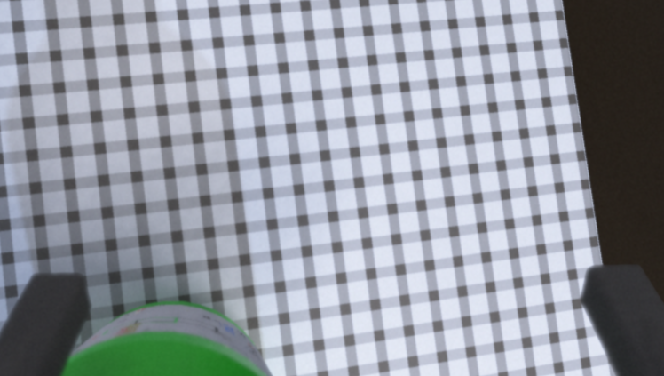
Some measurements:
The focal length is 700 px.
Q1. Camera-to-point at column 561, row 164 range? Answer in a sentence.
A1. Its depth is about 24.4 cm.

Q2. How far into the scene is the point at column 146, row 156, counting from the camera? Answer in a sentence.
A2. I'd say 21.8 cm.

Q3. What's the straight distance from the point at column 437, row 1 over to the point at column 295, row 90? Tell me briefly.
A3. Around 5.9 cm, point to point.

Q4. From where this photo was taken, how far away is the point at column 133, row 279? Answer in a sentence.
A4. The point at column 133, row 279 sits about 21.4 cm away.

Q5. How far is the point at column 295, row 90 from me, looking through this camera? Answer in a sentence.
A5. It's roughly 22.8 cm from the lens.

